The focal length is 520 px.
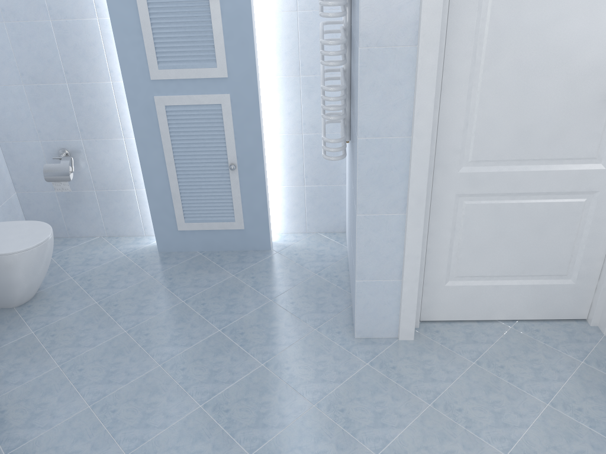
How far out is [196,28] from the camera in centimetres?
258

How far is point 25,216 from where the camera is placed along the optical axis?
11.1 feet

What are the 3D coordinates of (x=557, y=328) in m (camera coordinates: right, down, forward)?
(1.22, 0.48, 2.50)

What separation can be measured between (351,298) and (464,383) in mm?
752

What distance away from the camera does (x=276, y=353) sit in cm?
243

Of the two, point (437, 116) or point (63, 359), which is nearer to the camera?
point (437, 116)

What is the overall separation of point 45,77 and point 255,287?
1.66m

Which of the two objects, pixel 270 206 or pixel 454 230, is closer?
pixel 454 230

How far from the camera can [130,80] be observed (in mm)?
2720

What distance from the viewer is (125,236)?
3425mm

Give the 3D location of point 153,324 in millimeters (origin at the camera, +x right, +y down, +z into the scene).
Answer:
(-753, 491, 2644)

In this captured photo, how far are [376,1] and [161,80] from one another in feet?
4.48

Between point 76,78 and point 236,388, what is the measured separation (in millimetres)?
1931

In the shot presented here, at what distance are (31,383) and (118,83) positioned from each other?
1.62 m

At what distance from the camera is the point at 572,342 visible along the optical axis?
2.42 m

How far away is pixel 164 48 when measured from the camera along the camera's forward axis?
8.65ft

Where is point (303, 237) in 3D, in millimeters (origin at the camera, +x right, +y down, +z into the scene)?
(6, 66, 3331)

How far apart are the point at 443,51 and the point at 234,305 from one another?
5.27 feet

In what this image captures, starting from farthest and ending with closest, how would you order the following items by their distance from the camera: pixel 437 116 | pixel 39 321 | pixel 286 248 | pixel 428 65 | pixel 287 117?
pixel 286 248
pixel 287 117
pixel 39 321
pixel 437 116
pixel 428 65

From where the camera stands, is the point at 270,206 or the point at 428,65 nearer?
the point at 428,65

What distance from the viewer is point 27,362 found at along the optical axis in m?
2.44

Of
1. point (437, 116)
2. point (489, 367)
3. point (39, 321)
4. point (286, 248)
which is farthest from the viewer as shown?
point (286, 248)

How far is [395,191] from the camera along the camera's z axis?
2.11 m
